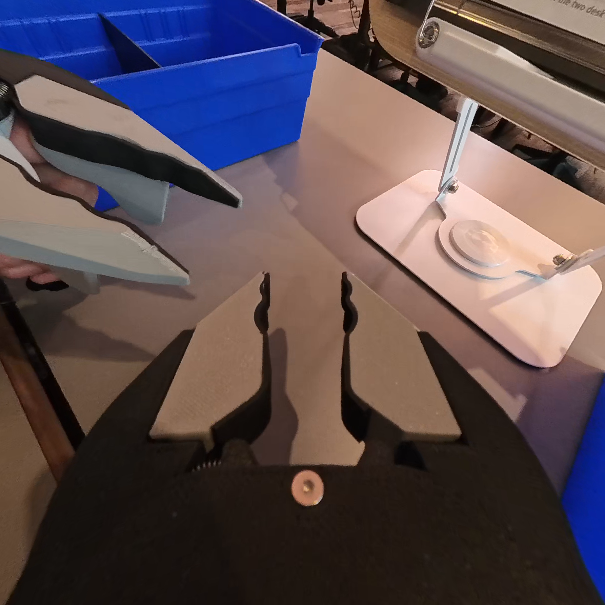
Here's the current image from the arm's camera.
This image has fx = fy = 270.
(1) If you measured from the camera, how much farther would the spot at (x=71, y=78) be than the spot at (x=41, y=225)? Roughly is fine.
Solution: about 4 cm
(2) From where the camera stands, is the spot at (x=459, y=604) or the spot at (x=522, y=198) closer?
Solution: the spot at (x=459, y=604)
(3) Pick the farther one: the spot at (x=570, y=2) or the spot at (x=577, y=228).
Solution: the spot at (x=577, y=228)
(4) Depth to the spot at (x=527, y=62), please. Roughly is fine.
Solution: about 14 cm
(5) How far is the spot at (x=41, y=225) to the spot at (x=459, y=604)? Roughly is fine.
Solution: about 14 cm
